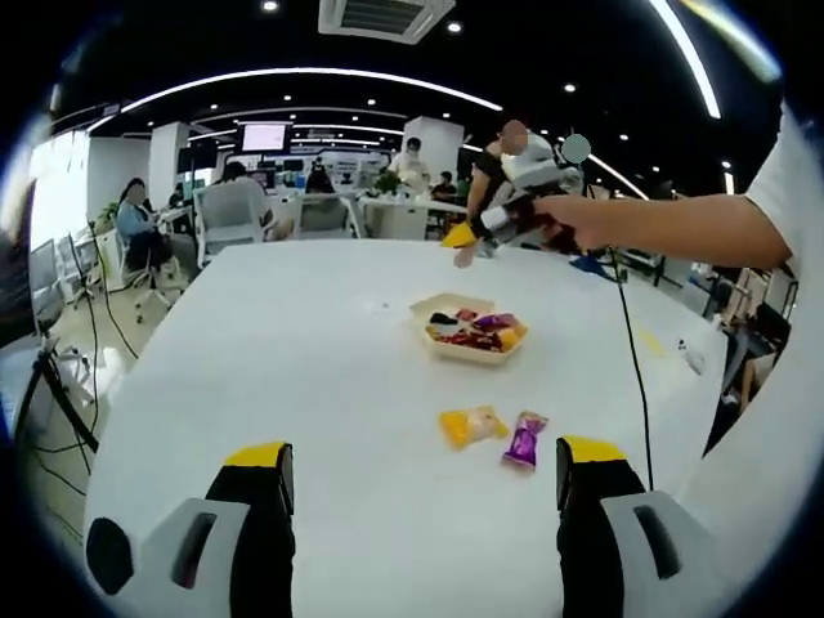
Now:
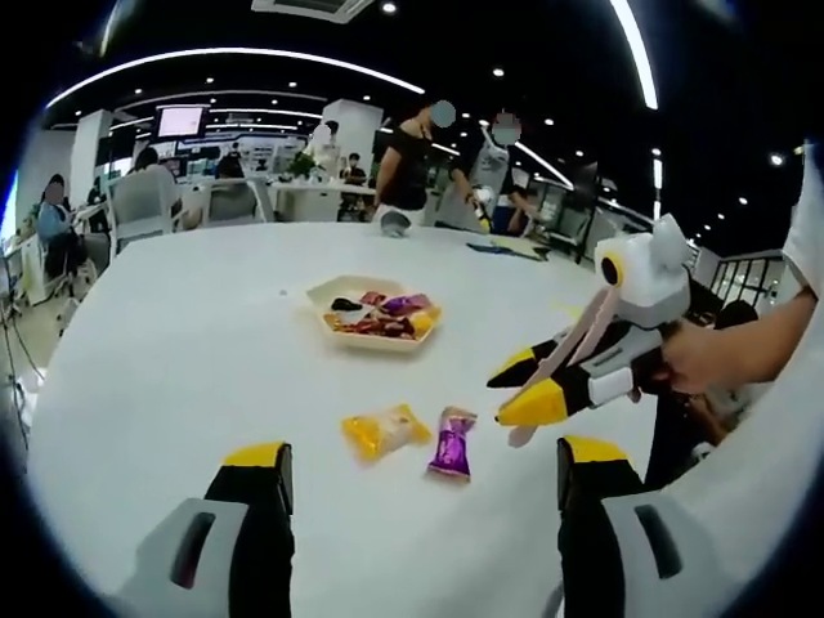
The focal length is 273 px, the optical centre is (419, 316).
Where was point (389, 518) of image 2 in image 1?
[466, 493]
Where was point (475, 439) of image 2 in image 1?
[544, 438]
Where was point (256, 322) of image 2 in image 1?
[363, 328]
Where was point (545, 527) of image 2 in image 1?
hidden
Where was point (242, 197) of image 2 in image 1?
[333, 211]
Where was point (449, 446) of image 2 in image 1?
[523, 441]
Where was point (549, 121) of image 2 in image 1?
[624, 136]
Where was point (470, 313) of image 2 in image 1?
[551, 333]
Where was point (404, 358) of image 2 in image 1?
[492, 368]
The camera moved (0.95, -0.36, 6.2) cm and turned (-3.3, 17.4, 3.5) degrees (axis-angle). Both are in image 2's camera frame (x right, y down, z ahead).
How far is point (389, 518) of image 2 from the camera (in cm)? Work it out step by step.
Match in image 1: (466, 493)
Lens distortion: too large to triangulate
Estimated depth ≈ 17.1 cm
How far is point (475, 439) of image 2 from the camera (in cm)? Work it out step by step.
Match in image 1: (544, 438)
Lens distortion: too large to triangulate
Estimated depth ≈ 26.4 cm
